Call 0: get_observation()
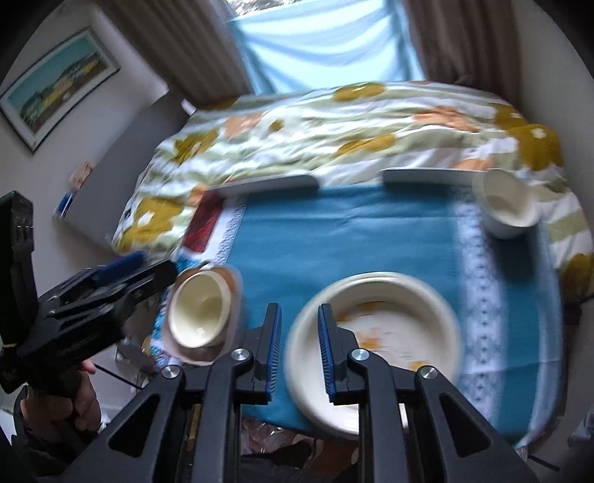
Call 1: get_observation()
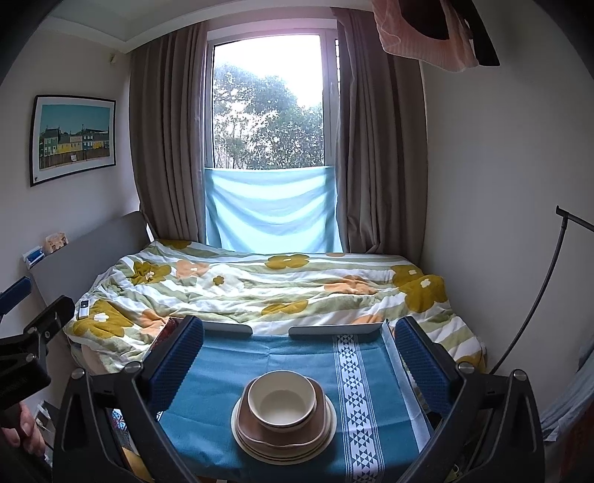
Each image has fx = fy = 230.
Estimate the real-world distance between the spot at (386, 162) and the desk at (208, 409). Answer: Best guess: 157.1 cm.
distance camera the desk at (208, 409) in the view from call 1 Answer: About 38.2 cm.
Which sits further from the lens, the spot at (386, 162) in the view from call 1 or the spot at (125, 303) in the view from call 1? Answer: Farther: the spot at (386, 162) in the view from call 1
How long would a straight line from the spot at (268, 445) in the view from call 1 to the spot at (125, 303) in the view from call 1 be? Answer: Close to 103.2 cm.
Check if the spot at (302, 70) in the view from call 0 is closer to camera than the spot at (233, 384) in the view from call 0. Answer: nope
